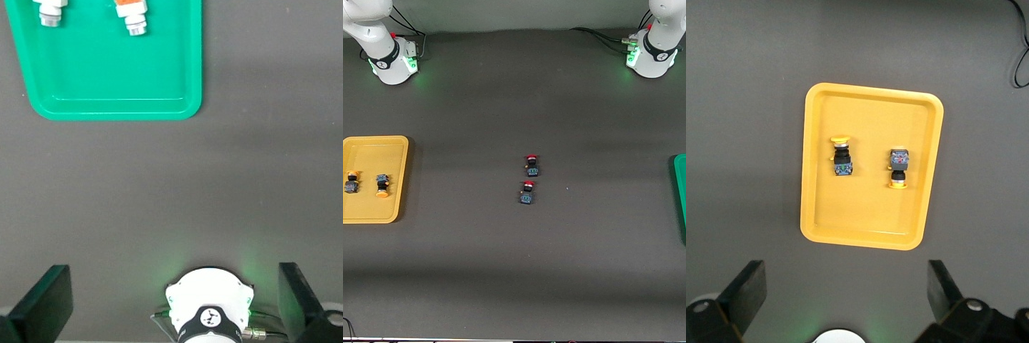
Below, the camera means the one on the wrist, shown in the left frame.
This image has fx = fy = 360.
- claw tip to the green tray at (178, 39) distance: 424 millimeters
